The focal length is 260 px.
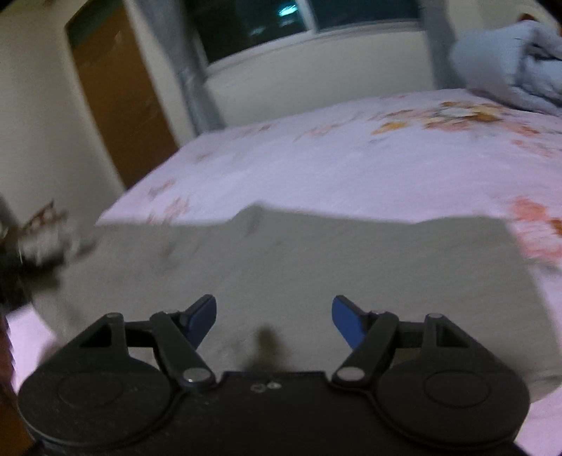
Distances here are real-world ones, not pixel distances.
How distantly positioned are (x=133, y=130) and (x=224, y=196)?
1.899 metres

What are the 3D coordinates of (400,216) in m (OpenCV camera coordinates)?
(0.167, -0.032, 0.324)

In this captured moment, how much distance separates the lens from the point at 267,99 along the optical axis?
62.38 inches

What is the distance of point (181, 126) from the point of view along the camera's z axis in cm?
177.1

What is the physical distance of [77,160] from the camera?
5.819 feet

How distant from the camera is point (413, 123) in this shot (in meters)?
0.610

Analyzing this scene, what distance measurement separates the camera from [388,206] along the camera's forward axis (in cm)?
35.4

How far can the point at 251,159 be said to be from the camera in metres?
0.748

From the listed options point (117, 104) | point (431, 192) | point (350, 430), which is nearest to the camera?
point (350, 430)

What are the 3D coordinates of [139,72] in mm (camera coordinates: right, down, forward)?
(-1093, -1326, 1528)

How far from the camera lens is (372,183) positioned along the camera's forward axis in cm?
41.8

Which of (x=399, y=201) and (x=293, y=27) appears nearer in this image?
(x=399, y=201)

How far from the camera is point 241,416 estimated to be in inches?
1.75

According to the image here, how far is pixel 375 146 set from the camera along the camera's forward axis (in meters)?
0.545

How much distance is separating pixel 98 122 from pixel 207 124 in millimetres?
1272

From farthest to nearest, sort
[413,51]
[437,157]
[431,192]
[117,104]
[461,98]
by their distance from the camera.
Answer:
[117,104] → [413,51] → [461,98] → [437,157] → [431,192]

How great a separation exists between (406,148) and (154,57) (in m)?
1.934

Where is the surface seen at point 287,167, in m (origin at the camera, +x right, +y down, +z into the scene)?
(0.022, -0.171, 0.599)

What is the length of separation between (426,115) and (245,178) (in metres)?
0.598

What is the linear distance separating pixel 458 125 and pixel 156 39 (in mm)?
1846

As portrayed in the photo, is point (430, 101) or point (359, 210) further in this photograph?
point (430, 101)

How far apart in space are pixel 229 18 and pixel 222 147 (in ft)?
3.947

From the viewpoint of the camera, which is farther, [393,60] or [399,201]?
[393,60]
